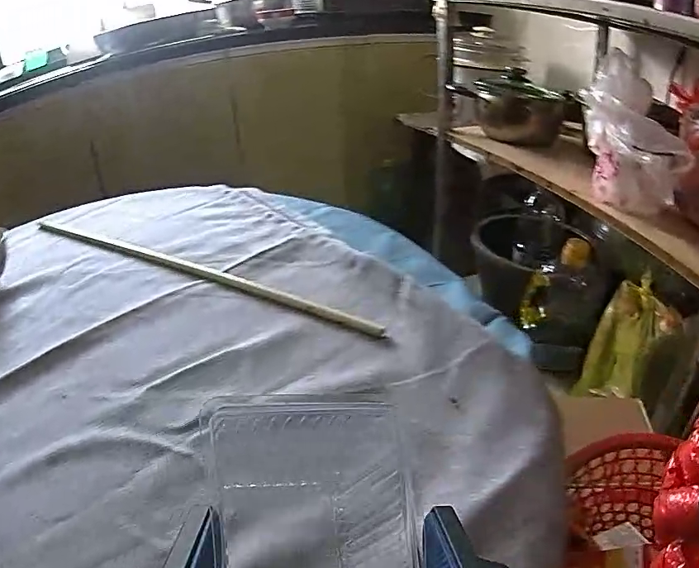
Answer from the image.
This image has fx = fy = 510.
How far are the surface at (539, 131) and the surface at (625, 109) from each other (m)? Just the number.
0.314
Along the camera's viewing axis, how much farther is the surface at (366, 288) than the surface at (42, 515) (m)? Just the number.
0.188
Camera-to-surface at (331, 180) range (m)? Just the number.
1.614
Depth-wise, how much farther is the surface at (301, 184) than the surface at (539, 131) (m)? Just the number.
0.686
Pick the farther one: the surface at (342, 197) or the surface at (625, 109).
surface at (342, 197)
